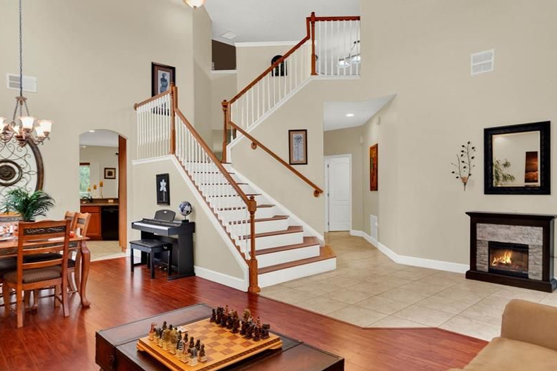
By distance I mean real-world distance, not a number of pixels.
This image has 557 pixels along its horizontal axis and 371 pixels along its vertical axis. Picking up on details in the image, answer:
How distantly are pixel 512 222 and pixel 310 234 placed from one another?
10.7ft

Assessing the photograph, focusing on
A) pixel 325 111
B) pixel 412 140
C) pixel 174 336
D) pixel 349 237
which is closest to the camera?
pixel 174 336

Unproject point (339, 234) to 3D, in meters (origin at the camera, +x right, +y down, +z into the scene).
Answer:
(1.71, 1.36, 9.98)

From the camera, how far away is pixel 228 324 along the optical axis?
2046mm

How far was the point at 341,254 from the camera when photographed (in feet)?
23.4

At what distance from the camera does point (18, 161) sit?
6073 mm

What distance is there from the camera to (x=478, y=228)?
16.7 ft

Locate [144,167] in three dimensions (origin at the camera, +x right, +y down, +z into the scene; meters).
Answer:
(-2.52, -0.33, 6.92)

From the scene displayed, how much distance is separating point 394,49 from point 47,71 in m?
5.91

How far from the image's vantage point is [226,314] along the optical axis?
2.13m

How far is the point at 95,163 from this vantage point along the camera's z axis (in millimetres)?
12079

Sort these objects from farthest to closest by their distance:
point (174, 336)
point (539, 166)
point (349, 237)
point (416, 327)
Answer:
point (349, 237), point (539, 166), point (416, 327), point (174, 336)

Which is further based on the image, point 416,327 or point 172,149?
point 172,149

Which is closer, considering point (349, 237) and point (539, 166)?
point (539, 166)

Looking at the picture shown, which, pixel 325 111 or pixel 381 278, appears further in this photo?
pixel 325 111

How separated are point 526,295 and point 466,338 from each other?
191 centimetres

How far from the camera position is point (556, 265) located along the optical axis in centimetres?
462

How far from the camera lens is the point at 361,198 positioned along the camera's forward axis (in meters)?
9.68

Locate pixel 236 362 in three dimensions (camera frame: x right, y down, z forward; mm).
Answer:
(-198, 835, 1699)

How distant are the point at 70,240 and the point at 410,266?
4.87 m

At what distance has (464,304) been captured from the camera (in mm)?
3994

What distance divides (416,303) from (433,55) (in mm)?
3863

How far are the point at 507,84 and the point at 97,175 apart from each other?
38.0 feet
